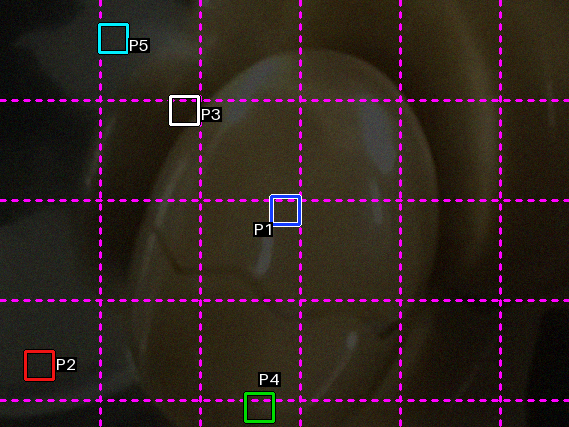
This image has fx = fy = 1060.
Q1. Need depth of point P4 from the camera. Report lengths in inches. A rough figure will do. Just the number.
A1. 7

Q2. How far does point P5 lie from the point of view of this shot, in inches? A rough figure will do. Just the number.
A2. 7

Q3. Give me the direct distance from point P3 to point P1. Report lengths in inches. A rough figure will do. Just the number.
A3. 1

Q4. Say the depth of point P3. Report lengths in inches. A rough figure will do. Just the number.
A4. 7

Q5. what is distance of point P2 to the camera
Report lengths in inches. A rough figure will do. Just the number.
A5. 7

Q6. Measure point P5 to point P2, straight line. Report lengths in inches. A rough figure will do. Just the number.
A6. 2

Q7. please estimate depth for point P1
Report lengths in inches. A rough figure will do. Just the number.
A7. 7

